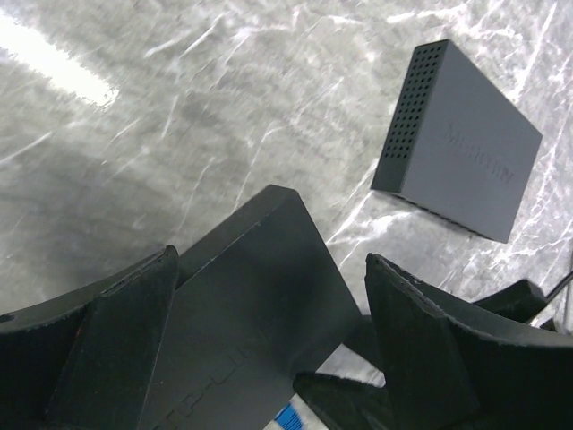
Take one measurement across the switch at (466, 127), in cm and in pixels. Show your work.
Real span ≈ 10.0 cm
Edge pixels: (437, 214), (484, 75)
Span in the image = √((484 − 437)² + (214 − 75)²) = 147 px
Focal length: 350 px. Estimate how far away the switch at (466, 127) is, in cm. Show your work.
Depth = focal length × real span / span in the image = 350 × 10.0 / 147 = 23.8 cm
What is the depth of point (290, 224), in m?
0.169
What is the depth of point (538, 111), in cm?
34.1
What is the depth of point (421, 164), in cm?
21.8
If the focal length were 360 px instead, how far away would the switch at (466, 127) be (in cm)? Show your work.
Depth = focal length × real span / span in the image = 360 × 10.0 / 147 = 24.5 cm
